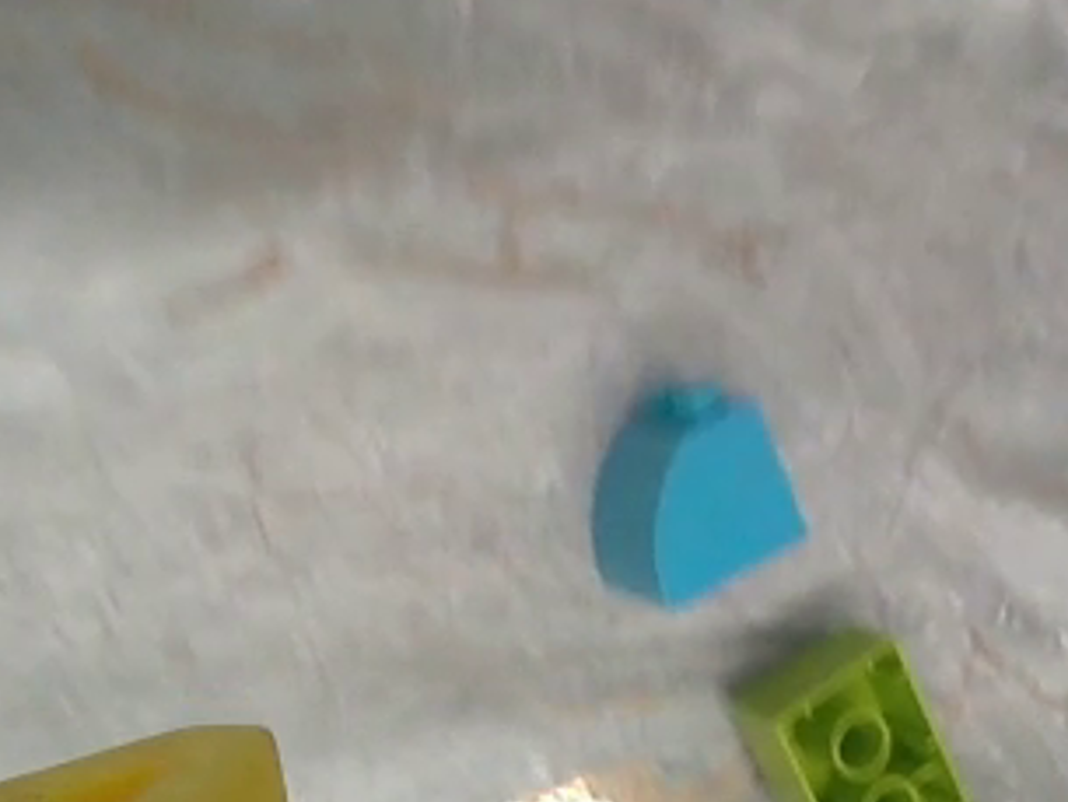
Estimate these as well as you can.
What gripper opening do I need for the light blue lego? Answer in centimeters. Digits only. 4.0
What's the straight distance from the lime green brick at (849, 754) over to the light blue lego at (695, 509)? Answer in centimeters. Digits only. 7.0
